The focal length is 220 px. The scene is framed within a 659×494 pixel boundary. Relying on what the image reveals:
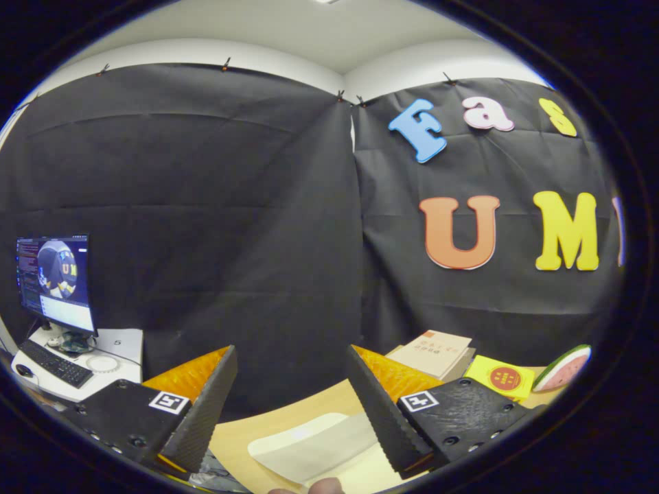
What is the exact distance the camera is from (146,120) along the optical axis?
457 millimetres

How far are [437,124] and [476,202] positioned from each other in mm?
436

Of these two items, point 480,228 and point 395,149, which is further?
point 395,149

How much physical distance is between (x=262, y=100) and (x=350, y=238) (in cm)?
83.2

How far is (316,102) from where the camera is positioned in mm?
889

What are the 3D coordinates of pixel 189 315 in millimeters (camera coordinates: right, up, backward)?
(-512, -298, -662)

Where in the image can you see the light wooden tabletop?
(291, 412)

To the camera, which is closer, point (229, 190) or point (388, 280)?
point (229, 190)

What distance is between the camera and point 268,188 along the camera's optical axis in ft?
2.626

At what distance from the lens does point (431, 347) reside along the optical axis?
1.762 ft

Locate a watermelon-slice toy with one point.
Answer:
(564, 369)

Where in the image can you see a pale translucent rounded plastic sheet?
(319, 444)

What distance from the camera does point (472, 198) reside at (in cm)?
71.2

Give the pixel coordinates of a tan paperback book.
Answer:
(436, 353)

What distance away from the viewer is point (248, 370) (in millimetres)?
748

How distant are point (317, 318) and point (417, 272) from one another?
0.482 m

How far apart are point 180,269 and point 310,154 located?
29.76 inches

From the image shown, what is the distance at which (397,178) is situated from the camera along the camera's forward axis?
94.2 centimetres

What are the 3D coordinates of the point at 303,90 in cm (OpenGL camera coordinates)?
(-9.1, 91.3, -83.4)

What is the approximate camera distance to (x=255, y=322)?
78.4 centimetres
